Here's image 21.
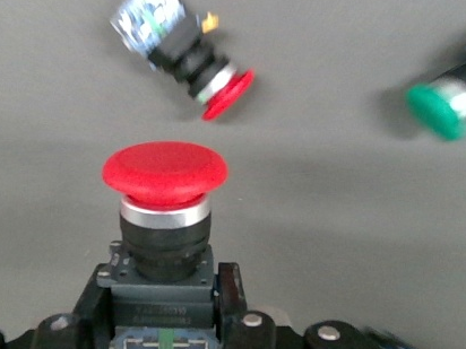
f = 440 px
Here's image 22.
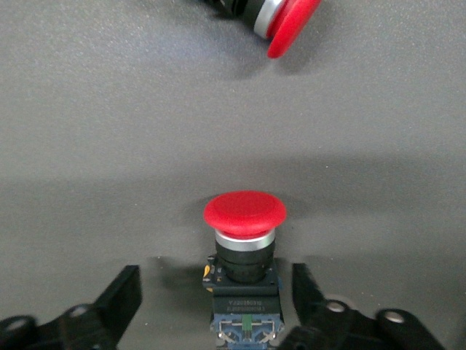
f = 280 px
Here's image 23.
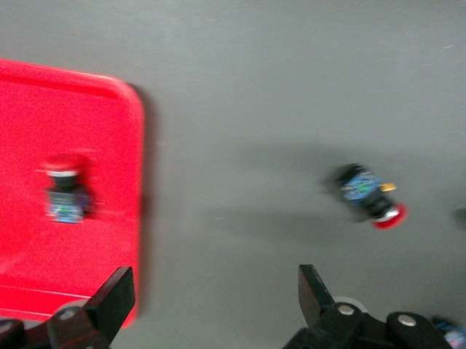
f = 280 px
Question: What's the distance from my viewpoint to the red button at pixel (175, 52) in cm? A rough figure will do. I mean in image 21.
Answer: 22 cm

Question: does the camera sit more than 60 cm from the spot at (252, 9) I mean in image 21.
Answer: no

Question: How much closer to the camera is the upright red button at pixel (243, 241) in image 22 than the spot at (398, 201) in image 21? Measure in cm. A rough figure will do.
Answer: 17 cm

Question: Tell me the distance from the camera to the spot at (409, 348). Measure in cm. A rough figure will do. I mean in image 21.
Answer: 32 cm

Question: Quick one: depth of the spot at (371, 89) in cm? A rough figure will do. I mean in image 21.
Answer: 27 cm

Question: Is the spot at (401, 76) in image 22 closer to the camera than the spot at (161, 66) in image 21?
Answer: yes

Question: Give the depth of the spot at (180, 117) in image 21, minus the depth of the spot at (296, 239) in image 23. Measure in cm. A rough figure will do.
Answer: -10 cm

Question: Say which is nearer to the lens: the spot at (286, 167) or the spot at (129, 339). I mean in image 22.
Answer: the spot at (286, 167)

